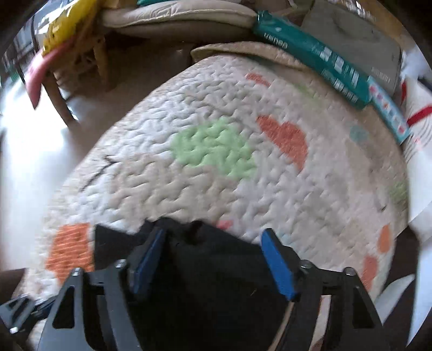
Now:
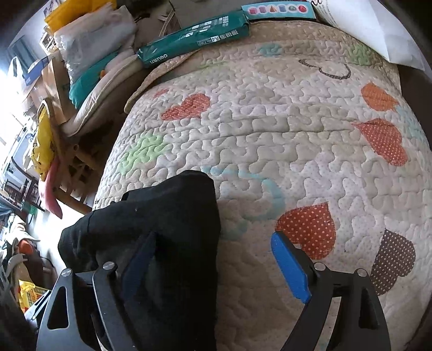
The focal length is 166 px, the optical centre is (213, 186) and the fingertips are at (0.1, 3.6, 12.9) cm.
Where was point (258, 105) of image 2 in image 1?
[337, 201]
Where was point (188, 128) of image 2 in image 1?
[284, 169]
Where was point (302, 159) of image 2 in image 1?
[332, 263]
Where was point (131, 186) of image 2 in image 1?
[192, 195]
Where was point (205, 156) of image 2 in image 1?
[284, 218]
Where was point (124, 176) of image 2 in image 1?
[182, 167]
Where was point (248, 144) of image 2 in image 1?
[315, 230]
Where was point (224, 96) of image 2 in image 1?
[318, 157]
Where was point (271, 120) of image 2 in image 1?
[337, 221]
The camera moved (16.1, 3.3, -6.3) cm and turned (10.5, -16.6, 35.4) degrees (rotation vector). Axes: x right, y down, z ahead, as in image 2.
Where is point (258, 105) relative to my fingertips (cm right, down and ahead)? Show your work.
Same point in image 1: (337, 201)
Lens distortion: too large to triangulate
Depth by eye ≈ 21.5 cm
Right of the camera ≈ 6.5 cm
Down from the camera ≈ -11.7 cm
Offset = (right, down, depth) - fingertips = (6.5, -11.7, 21.5) - (0.1, 3.6, 12.9) = (6.4, -15.3, 8.6) cm
Would closing now pinch that exact spot? no
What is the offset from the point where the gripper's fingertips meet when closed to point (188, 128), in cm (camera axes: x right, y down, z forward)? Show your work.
Same point in image 1: (284, 169)
Lens distortion: small
With the camera's turn undone = (284, 169) rotated by (-10.5, 16.6, -35.4) degrees = (326, 138)
Parallax in x = 326 - 188 = 138 px
Pixels from centre = 326 - 213 = 113 px
Depth = (focal length · move right - pixels from centre · move ahead) / parallax = (166 · 16.1 - 113 · (-6.3)) / 138 = (2672.6 - (-711.9)) / 138 = 3384.5 / 138 = 24.5 cm
Right of the camera ≈ -3.8 cm
Down from the camera ≈ -8.9 cm
Offset = (right, down, depth) - fingertips = (-3.8, -8.9, 24.5) - (0.1, 3.6, 12.9) = (-3.9, -12.5, 11.6) cm
Would closing now pinch that exact spot? no
